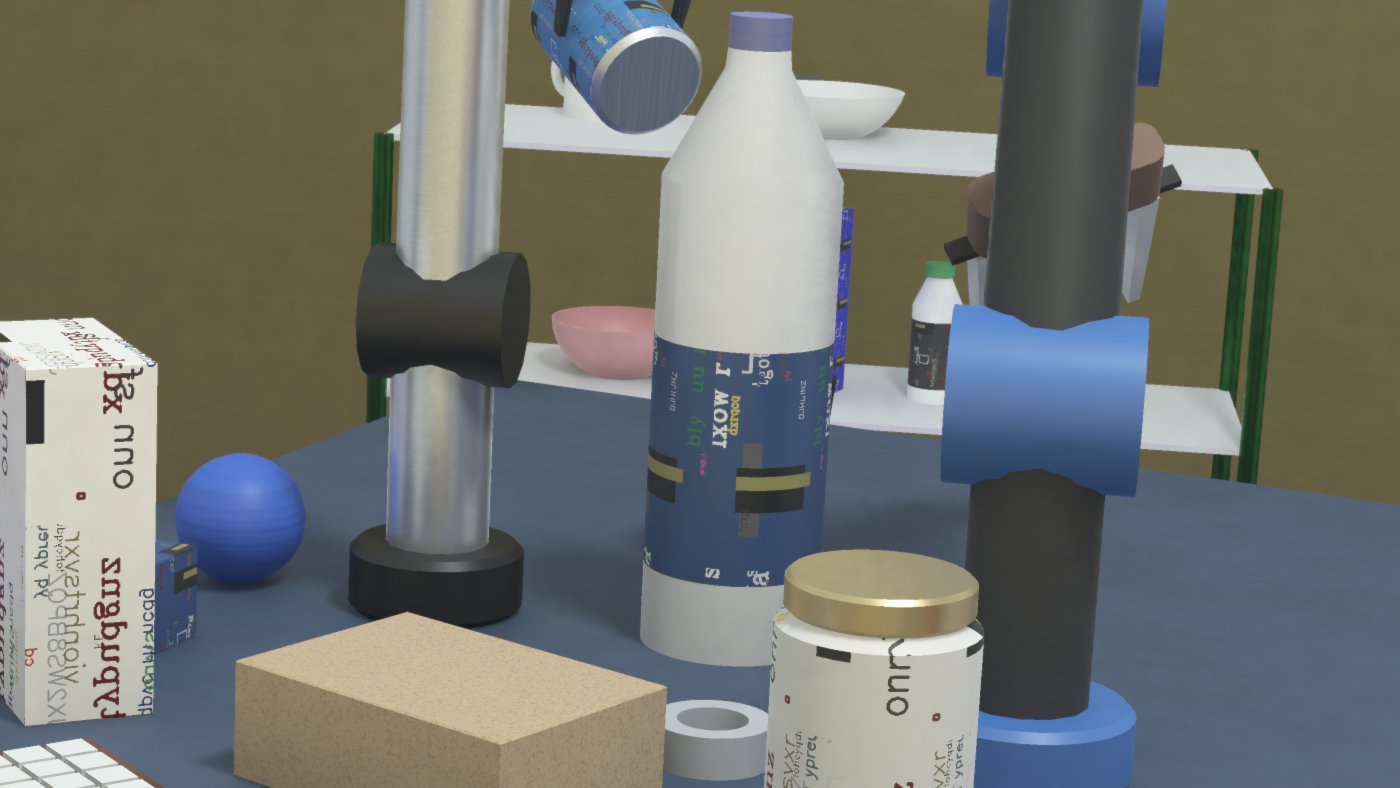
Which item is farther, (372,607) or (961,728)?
(372,607)

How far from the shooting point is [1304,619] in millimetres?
1639

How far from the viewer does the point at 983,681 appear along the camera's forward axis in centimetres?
134.1

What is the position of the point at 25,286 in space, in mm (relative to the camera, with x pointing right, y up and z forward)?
(-956, 152, 4405)

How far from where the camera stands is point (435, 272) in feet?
4.985

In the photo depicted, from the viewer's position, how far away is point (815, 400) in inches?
58.96

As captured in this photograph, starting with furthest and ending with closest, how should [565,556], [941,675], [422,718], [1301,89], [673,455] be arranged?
[1301,89], [565,556], [673,455], [422,718], [941,675]

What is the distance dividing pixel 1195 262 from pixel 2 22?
5.524 ft

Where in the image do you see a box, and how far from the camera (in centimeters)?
(441, 714), 125.2 centimeters

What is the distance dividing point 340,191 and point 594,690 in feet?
10.180

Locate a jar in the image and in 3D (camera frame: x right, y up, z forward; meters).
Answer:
[874, 673], at (0.065, -0.104, 1.157)

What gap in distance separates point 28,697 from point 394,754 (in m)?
0.202

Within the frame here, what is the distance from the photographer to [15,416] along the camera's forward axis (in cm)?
135.4

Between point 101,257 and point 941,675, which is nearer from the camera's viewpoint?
point 941,675

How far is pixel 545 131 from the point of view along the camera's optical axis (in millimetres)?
3153

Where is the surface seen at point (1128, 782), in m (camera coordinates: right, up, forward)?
(0.187, -0.169, 1.354)

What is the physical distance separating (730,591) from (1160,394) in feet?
6.123

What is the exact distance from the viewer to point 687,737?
4.407 ft

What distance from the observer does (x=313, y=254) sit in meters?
4.356
